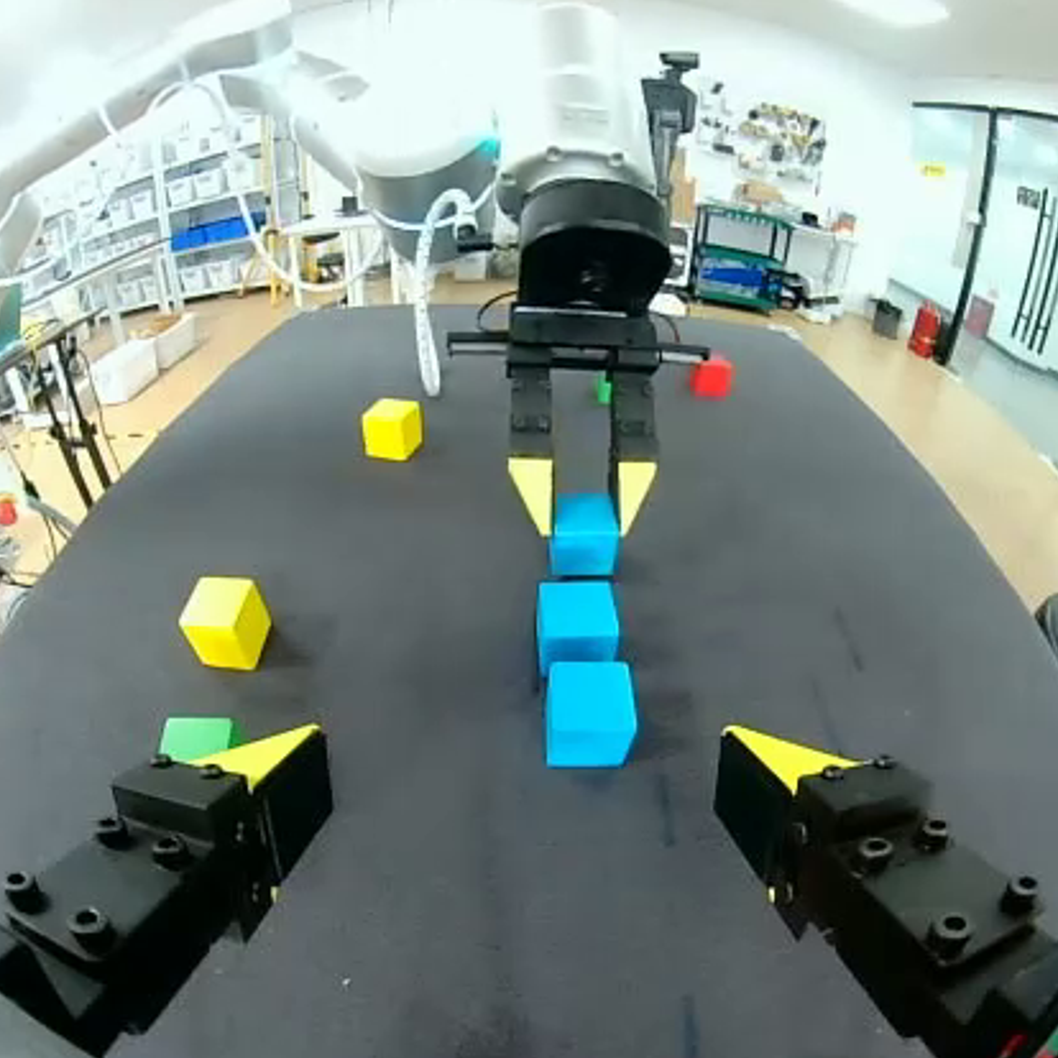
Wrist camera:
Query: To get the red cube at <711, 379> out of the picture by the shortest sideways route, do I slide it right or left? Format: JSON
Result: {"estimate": "right"}
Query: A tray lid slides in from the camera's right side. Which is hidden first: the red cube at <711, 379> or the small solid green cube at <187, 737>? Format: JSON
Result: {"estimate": "the red cube"}
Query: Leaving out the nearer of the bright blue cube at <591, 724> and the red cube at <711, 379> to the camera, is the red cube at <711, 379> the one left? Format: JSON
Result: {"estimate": "yes"}
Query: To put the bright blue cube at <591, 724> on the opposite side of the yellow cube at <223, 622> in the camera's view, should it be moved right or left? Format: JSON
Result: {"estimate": "left"}
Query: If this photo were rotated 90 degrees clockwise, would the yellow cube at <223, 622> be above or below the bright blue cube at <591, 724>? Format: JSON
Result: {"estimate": "above"}
